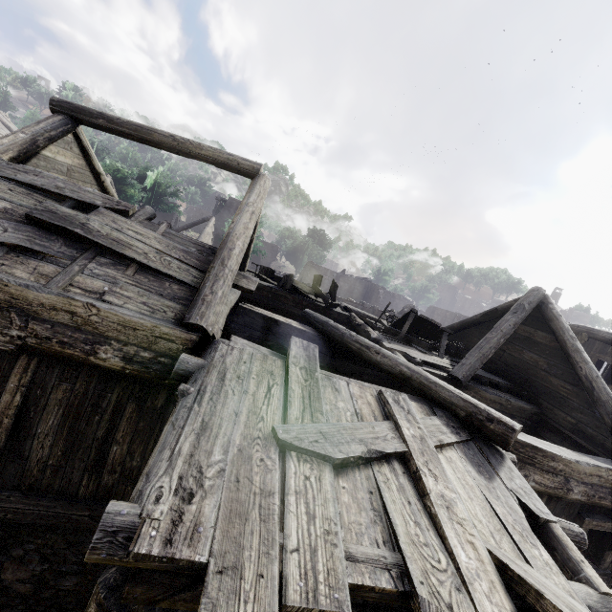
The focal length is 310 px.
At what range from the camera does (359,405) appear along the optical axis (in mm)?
4238

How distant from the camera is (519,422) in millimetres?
8312

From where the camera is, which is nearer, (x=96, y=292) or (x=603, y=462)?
(x=96, y=292)

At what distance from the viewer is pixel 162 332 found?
13.6 ft

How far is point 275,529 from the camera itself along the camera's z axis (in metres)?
2.33

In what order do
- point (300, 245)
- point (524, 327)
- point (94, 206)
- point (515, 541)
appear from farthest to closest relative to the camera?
point (300, 245) → point (524, 327) → point (94, 206) → point (515, 541)

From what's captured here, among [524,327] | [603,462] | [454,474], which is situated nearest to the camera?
[454,474]

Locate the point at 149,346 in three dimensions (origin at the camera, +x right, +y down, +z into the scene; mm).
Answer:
(-2108, 548, 4125)

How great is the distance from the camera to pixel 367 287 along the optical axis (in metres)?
48.1

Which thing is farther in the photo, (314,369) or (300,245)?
(300,245)

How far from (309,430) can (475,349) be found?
6.64m

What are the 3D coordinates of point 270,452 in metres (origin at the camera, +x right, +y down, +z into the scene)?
(-0.34, 1.40, 2.91)

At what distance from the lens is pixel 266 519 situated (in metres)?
2.37

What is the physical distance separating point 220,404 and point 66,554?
3.93m

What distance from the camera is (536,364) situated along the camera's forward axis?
357 inches

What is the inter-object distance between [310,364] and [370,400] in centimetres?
102

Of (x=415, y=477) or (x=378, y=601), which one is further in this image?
(x=415, y=477)

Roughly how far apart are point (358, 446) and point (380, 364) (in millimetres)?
2806

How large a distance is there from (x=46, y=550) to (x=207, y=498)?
4239 millimetres

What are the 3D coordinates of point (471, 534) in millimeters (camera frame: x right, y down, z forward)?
(1594, 2191, 2939)

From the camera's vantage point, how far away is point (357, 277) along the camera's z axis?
1891 inches

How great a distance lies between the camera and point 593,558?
6328mm

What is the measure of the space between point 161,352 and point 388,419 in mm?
3250
